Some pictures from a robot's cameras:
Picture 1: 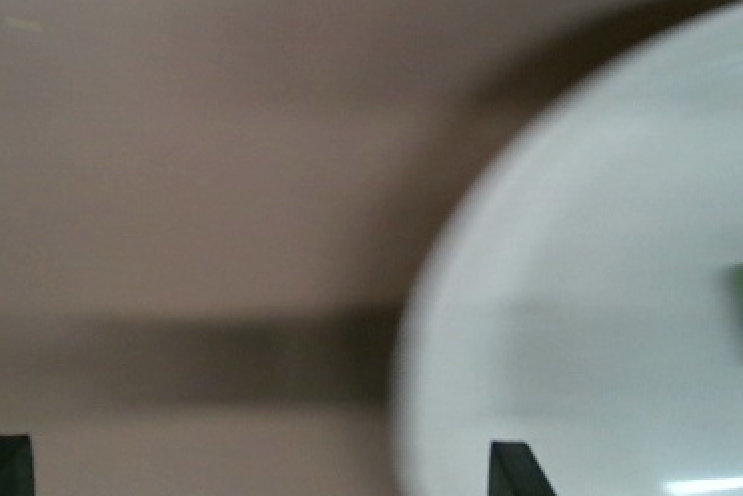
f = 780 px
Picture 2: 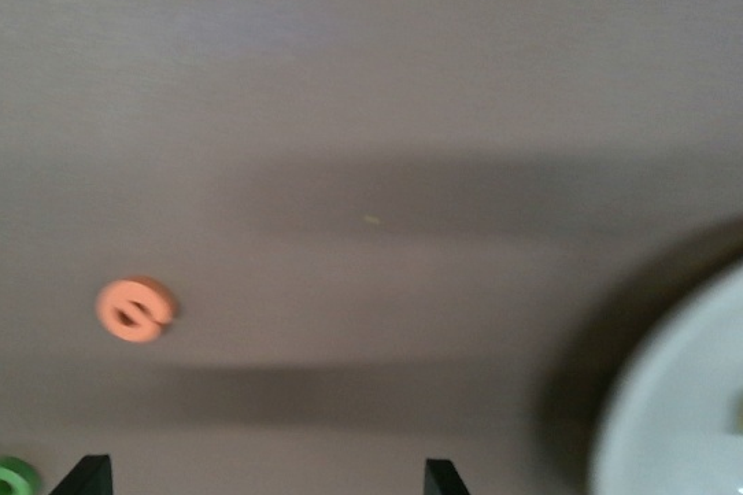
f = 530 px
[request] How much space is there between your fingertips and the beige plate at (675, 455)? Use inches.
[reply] Approx. 7.0 inches.
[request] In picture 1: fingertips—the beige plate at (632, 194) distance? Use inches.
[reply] Approx. 4.2 inches.
